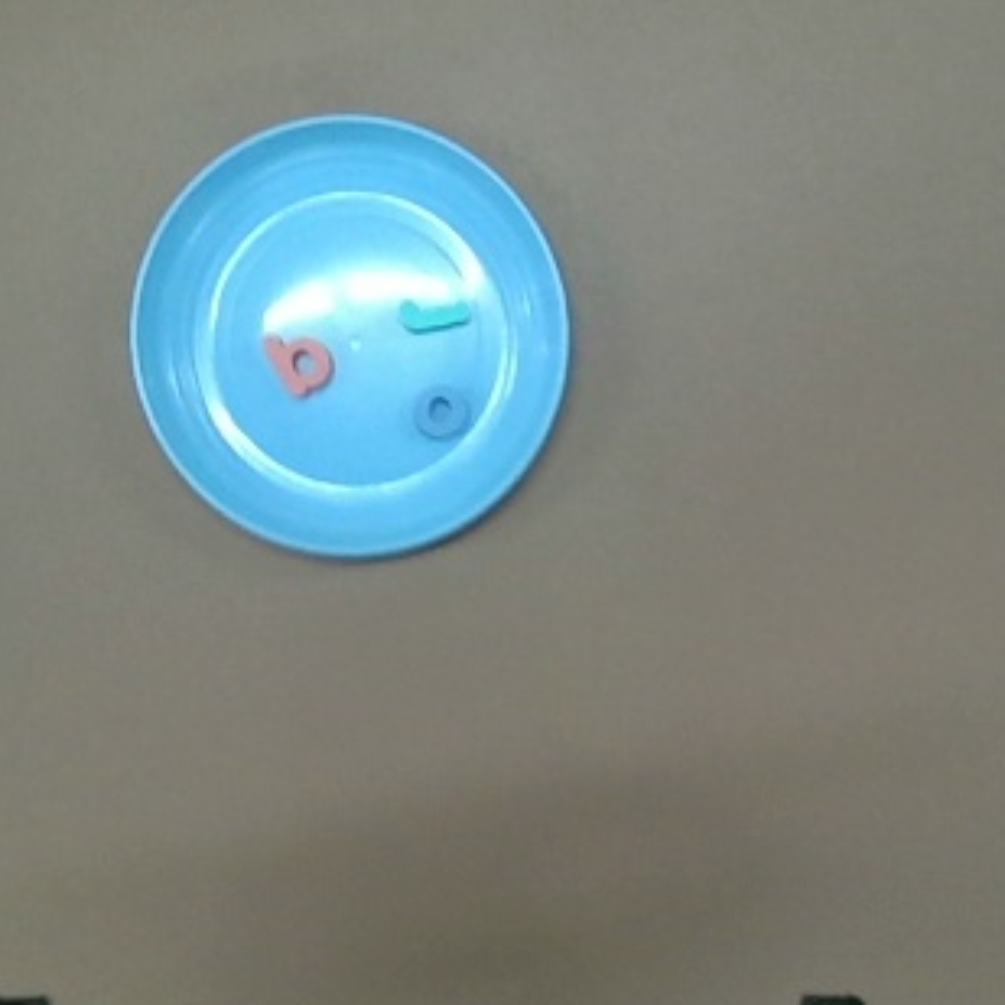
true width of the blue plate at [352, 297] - 19.9 centimeters
